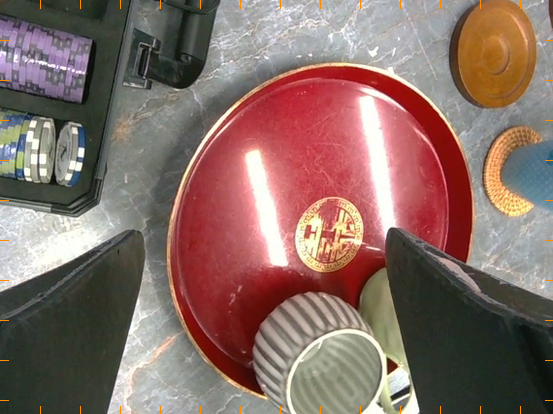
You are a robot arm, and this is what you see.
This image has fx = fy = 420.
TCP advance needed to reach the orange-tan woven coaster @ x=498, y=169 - 21.8 cm
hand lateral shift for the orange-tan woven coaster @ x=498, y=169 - 25.4 cm right
